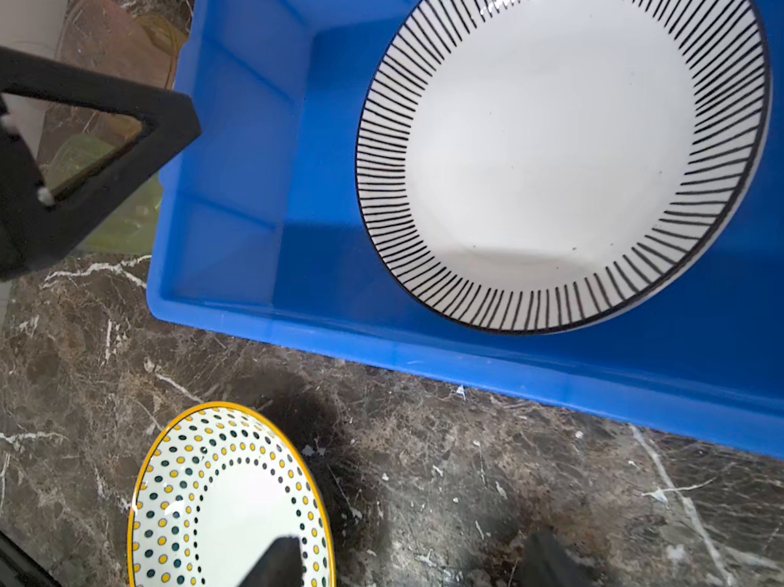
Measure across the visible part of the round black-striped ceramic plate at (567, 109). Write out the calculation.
Actual span ≈ 20.1 cm
Edge pixels: (359, 127), (766, 127)
Span in the image = 766 - 359 = 407 px
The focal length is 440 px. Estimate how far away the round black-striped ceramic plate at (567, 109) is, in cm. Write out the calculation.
Distance from the camera = focal length * actual span / span in the image = 440 * 20.1 / 407 = 21.7 cm
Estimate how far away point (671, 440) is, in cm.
22.8
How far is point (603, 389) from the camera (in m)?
0.156
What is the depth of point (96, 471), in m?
0.440
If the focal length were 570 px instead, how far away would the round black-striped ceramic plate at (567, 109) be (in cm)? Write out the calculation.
Distance from the camera = focal length * actual span / span in the image = 570 * 20.1 / 407 = 28.1 cm
